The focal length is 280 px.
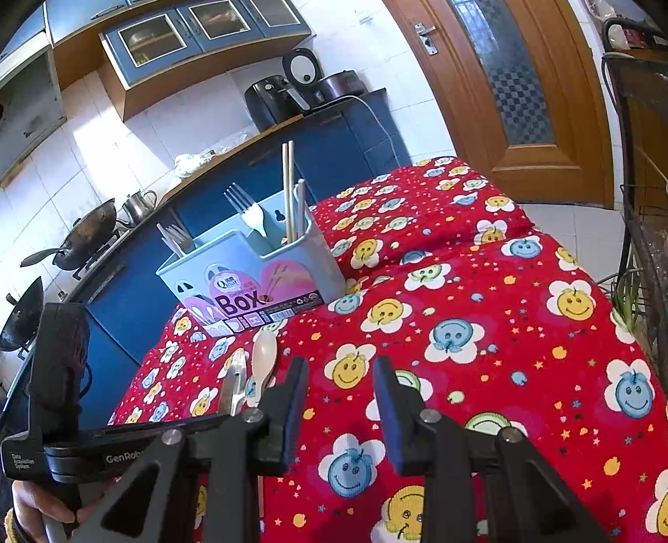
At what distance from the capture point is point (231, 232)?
231 millimetres

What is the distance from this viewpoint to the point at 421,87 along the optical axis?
45.05 inches

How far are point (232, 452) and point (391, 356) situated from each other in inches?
5.25

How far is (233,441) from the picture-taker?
0.203 ft

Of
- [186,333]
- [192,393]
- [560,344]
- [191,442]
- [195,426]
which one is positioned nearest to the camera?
[191,442]

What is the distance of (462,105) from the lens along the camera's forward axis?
3.499ft

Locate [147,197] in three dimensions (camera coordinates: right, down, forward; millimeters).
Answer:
(-795, -335, 961)

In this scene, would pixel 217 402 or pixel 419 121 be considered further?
pixel 419 121

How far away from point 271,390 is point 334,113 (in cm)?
123.4

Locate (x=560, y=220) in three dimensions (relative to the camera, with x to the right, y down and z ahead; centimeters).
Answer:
(107.1, -27.2, 97.5)

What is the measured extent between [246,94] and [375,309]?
1343mm

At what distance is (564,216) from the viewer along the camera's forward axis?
97.6cm

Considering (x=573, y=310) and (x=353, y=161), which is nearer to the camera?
(x=573, y=310)

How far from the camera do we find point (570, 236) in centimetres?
88.0

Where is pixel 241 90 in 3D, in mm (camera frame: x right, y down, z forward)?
(-521, -1040, 1266)

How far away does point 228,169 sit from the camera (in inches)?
31.63

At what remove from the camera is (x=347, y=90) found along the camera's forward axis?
1.209 m

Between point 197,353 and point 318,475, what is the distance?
0.244 meters

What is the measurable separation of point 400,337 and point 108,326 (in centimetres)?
78.8

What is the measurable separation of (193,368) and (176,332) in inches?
5.77

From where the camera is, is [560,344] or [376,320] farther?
[376,320]

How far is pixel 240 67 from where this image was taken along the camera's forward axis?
48.27 inches

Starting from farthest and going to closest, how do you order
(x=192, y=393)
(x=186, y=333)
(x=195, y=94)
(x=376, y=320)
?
1. (x=195, y=94)
2. (x=186, y=333)
3. (x=192, y=393)
4. (x=376, y=320)
